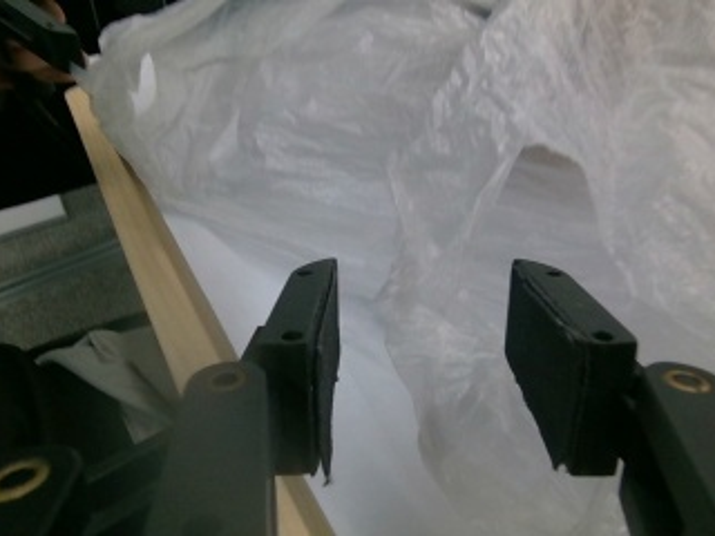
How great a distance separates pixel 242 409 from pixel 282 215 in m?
0.231

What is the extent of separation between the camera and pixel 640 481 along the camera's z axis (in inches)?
2.60

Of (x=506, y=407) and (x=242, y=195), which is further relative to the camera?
(x=242, y=195)

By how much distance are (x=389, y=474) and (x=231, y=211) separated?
7.42 inches

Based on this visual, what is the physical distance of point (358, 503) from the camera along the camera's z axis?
6.50 inches

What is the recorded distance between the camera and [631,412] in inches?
2.67

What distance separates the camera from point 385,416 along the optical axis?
0.191 meters

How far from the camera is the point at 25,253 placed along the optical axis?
4.743 feet

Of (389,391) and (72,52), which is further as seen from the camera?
(72,52)

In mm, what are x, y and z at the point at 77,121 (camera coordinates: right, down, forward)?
(-261, -136, 463)

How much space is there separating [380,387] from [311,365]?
0.133m

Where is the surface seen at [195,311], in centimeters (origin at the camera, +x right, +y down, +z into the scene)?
(-8.4, 2.3, 25.6)

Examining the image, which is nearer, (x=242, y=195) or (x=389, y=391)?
(x=389, y=391)

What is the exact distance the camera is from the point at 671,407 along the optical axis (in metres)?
0.060

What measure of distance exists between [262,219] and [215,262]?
0.122 ft

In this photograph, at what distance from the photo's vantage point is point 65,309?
49.67 inches

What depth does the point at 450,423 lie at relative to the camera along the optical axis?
180mm

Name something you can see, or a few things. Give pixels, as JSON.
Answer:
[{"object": "bag", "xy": [635, 168]}]
